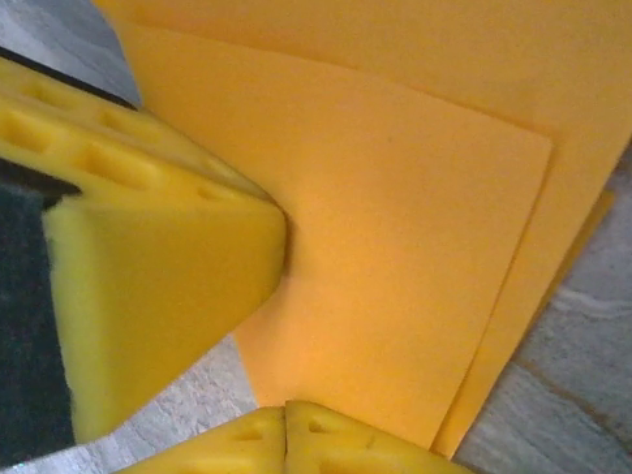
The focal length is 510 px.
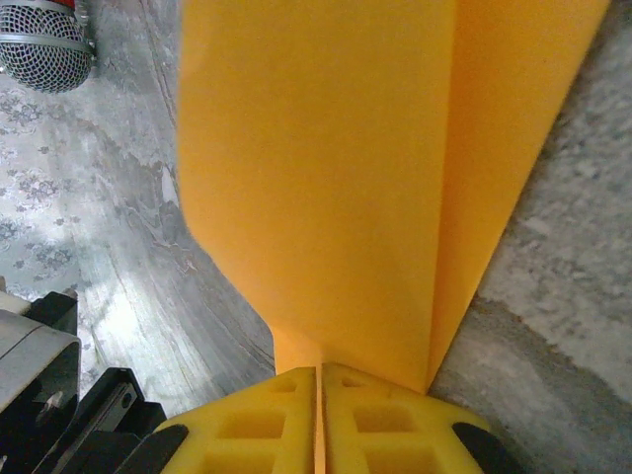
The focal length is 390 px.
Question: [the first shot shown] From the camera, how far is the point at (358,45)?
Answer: Close to 0.070 m.

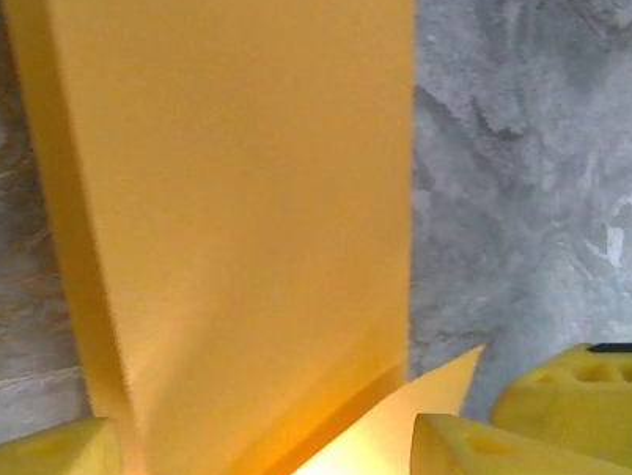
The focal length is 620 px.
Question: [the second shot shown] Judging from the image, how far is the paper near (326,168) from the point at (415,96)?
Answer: Estimated: 0.026 m.

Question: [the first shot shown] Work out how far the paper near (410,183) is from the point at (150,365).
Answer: They're about 0.043 m apart.

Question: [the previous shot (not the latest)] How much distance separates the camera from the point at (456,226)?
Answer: About 0.062 m.

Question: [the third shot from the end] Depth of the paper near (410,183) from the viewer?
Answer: The camera is 0.069 m from the paper near (410,183).

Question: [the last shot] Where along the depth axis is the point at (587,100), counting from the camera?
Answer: 0.272 m from the camera.

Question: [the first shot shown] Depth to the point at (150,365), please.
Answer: 0.068 m, roughly.

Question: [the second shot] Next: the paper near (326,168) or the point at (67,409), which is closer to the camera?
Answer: The paper near (326,168) is closer.

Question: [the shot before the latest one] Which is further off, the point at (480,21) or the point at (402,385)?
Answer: That would be the point at (402,385).

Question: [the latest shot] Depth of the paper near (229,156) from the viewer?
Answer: 0.111 m or so.

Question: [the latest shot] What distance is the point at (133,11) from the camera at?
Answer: Somewhere near 0.090 m.

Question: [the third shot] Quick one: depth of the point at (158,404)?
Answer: 0.107 m or so.

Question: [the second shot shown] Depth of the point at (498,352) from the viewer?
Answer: It's 0.061 m away.

